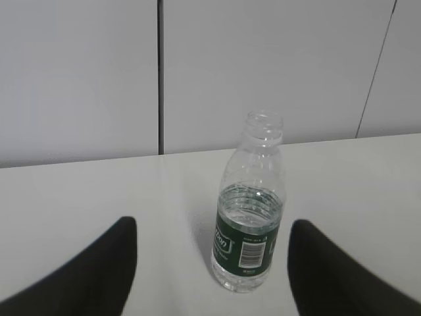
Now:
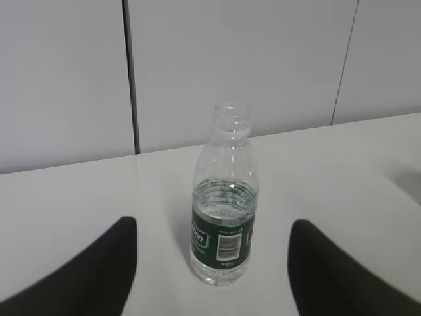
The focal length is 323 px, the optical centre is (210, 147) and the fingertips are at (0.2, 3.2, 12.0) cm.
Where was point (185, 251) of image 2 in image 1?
[205, 255]
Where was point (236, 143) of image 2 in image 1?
[266, 151]
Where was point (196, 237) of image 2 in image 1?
[219, 242]
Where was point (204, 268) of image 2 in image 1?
[224, 274]
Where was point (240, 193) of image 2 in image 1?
[265, 201]
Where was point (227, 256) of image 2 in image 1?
[250, 264]
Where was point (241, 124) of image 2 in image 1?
[273, 132]
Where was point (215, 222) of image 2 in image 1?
[240, 228]
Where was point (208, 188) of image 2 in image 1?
[234, 194]
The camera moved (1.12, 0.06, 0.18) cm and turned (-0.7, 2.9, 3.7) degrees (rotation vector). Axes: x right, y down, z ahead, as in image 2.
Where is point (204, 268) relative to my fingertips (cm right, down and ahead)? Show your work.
In image 1: (224, 274)
Lens distortion: small
With the camera's turn undone = (224, 274) rotated by (0.7, -2.9, -3.7) degrees = (216, 269)
Disparity in x = 216 − 204 = 12 px
Pixels from centre = 216 − 210 = 6 px
Depth = (focal length × move right − pixels from centre × move ahead) / disparity = (323 × 1.12 − 6 × 0.18) / 12 = (361.76 − 1.08) / 12 = 360.68 / 12 = 30.1 cm
Right of the camera = (x − centre x) × depth / focal length = (204 − 210) × 30.1 / 323 = -0.6 cm
Down from the camera = (y − centre y) × depth / focal length = (268 − 147) × 30.1 / 323 = 11.3 cm
Offset = (right, down, depth) − fingertips = (-0.6, 11.3, 30.1) − (0.2, 3.2, 12.0) = (-0.8, 8.1, 18.1) cm
Between the fingers? no
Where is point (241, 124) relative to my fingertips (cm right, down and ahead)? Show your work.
In image 1: (273, 132)
Lens distortion: small
With the camera's turn undone = (273, 132) rotated by (0.7, -2.9, -3.7) degrees = (255, 125)
Disparity in x = 255 − 241 = 14 px
Pixels from centre = 255 − 210 = 45 px
Depth = (focal length × move right − pixels from centre × move ahead) / disparity = (323 × 1.12 − 45 × 0.18) / 14 = (361.76 − 8.1) / 14 = 353.66 / 14 = 25.3 cm
Right of the camera = (x − centre x) × depth / focal length = (241 − 210) × 25.3 / 323 = 2.4 cm
Down from the camera = (y − centre y) × depth / focal length = (124 − 147) × 25.3 / 323 = -1.8 cm
Offset = (right, down, depth) − fingertips = (2.4, -1.8, 25.3) − (0.2, 3.2, 12.0) = (2.2, -5.0, 13.3) cm
Between the fingers? no
